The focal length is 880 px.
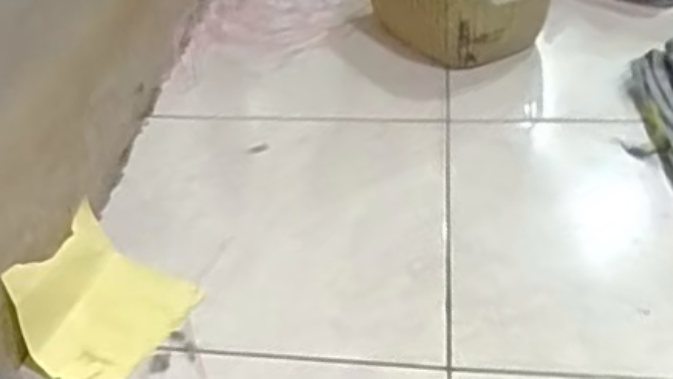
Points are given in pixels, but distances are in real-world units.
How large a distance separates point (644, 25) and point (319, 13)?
0.490m

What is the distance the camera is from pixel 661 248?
0.894 metres

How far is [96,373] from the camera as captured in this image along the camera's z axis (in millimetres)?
770

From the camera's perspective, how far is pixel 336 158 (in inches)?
41.85

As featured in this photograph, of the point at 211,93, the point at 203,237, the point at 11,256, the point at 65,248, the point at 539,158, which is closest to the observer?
the point at 11,256

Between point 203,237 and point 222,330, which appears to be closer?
point 222,330

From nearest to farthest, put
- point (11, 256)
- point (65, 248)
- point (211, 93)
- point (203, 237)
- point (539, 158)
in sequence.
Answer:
point (11, 256)
point (65, 248)
point (203, 237)
point (539, 158)
point (211, 93)

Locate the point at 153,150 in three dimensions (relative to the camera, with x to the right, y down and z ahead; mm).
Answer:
(-226, -48, 1079)

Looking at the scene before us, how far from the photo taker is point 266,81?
4.018 ft

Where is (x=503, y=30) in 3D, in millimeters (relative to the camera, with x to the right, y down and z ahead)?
(221, -213, 1217)

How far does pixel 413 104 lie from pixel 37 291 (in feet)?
1.879

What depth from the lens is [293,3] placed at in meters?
1.437

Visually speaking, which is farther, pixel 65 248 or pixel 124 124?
pixel 124 124

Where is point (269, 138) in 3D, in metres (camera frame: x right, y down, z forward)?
(-0.084, -0.064, 1.103)

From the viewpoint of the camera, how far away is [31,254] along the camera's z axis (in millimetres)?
795

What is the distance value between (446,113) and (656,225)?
30.9 centimetres

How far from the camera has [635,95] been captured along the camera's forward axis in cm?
115.4

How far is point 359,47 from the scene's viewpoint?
1.299 metres

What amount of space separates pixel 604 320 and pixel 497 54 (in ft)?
1.668

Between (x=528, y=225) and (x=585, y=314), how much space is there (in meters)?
0.142

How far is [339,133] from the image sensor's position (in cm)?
111.2

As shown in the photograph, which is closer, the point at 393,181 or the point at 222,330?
the point at 222,330

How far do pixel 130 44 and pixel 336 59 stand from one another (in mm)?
330
